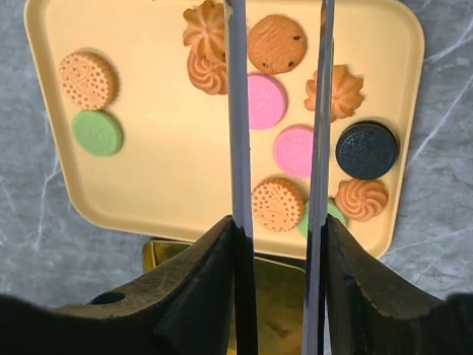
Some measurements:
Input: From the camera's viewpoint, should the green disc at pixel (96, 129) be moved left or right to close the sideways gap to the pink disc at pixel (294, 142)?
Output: right
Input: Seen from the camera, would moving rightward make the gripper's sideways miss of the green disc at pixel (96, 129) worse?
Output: yes
